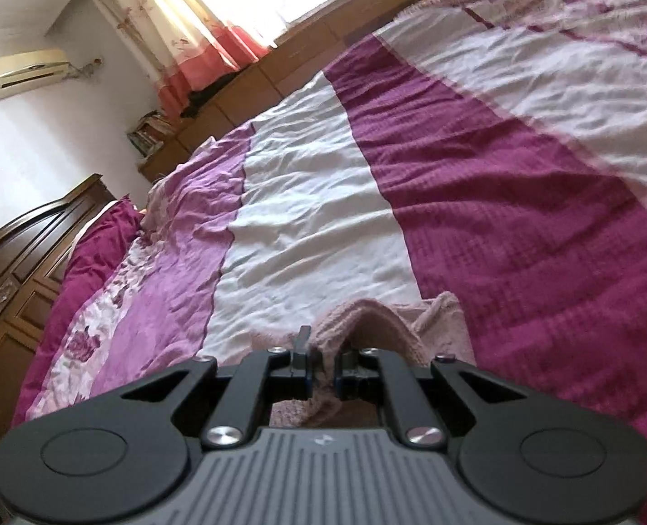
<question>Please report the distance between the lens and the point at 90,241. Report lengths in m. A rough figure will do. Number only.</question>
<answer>1.12</answer>
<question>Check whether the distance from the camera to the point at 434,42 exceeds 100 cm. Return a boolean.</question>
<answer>False</answer>
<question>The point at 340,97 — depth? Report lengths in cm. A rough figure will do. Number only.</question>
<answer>74</answer>
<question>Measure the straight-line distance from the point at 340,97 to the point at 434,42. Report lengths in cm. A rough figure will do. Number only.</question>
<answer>27</answer>
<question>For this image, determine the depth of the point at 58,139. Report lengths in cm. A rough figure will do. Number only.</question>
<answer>161</answer>
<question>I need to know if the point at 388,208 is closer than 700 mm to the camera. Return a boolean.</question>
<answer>True</answer>
